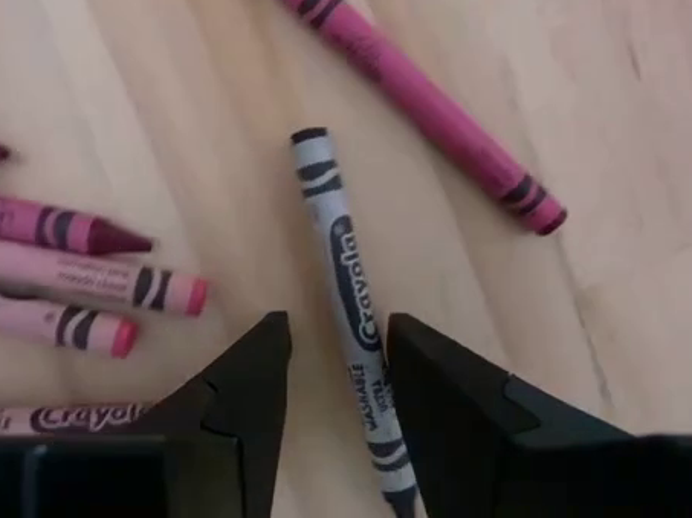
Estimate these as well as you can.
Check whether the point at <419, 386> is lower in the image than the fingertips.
Yes.
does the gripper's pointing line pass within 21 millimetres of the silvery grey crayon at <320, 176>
No
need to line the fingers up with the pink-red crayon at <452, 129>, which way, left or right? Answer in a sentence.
The pink-red crayon at <452, 129> lies to the gripper's right.
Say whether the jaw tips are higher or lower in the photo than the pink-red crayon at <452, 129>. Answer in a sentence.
The jaw tips are lower in the photo.
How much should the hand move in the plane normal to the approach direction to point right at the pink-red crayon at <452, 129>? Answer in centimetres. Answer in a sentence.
In the gripper's own frame, pointing the fingers straight at the pink-red crayon at <452, 129> calls for a shift of 2.1 centimetres right and 4.2 centimetres up.
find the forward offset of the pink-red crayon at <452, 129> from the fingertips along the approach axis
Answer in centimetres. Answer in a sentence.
In the gripper's forward direction, the gap from the tips to the pink-red crayon at <452, 129> measures 0.8 centimetres.
